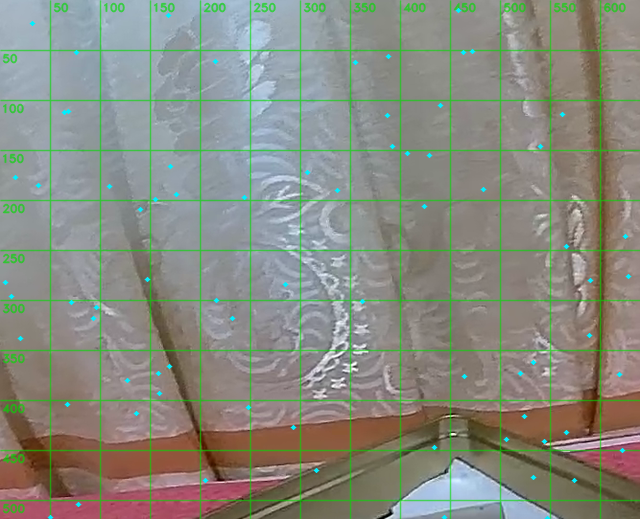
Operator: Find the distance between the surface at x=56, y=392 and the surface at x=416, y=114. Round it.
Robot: 32 cm
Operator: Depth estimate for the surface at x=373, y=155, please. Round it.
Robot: 36 cm
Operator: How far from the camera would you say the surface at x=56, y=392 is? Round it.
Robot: 41 cm
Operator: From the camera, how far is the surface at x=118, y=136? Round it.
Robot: 38 cm
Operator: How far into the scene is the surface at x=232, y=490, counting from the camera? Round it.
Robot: 37 cm
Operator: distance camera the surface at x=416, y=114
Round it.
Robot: 35 cm
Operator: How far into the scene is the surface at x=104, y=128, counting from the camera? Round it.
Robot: 37 cm
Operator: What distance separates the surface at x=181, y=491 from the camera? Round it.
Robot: 38 cm
